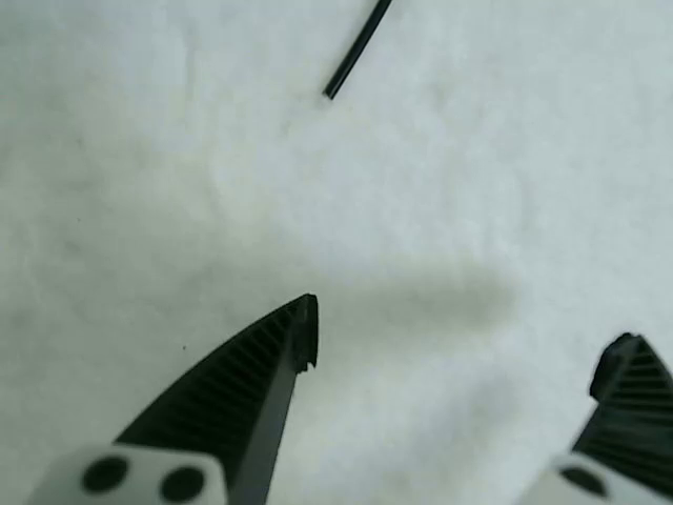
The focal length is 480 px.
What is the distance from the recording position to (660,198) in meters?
0.149

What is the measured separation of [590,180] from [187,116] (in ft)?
0.417

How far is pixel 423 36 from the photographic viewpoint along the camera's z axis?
150mm

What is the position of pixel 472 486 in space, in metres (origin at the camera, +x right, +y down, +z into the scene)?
(0.044, 0.075, 0.149)

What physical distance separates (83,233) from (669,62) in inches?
7.53

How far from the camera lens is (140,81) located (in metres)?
0.150

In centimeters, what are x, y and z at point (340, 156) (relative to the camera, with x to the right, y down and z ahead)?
(0.3, -2.8, 14.9)

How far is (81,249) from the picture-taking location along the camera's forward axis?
15.0 centimetres

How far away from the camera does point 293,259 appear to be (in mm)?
149

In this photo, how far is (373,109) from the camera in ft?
0.490

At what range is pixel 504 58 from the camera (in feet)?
0.490

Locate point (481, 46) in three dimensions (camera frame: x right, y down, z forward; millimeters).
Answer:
(47, -62, 150)

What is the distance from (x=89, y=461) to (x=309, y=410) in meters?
0.086

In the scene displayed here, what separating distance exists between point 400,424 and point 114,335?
0.093m

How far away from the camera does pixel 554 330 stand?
5.86 inches

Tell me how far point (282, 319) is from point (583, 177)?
104 mm

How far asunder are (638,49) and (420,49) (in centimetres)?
6.8

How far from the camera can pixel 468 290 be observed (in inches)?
5.87
